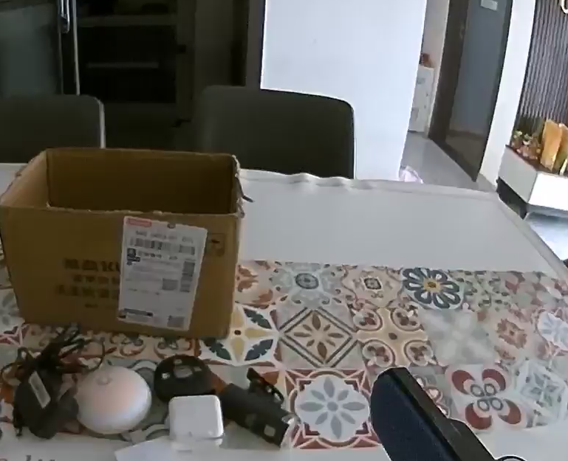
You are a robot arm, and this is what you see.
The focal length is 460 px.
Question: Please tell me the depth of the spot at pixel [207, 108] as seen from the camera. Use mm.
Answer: 1009 mm

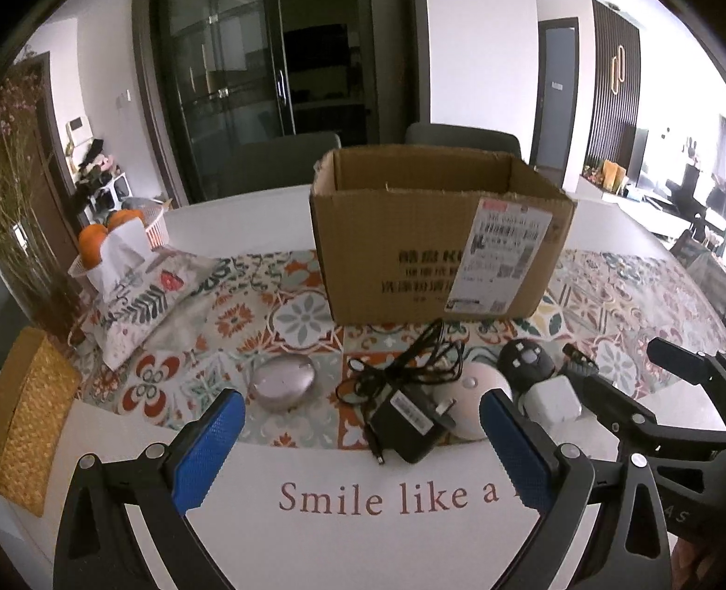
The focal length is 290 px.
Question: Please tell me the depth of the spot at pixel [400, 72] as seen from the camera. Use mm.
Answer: 1211 mm

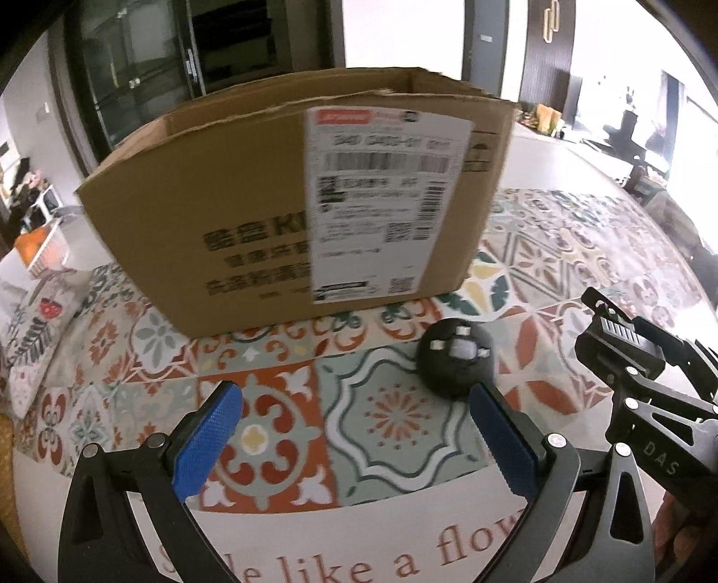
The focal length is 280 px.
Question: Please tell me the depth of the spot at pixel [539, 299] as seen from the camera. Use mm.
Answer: 210 mm

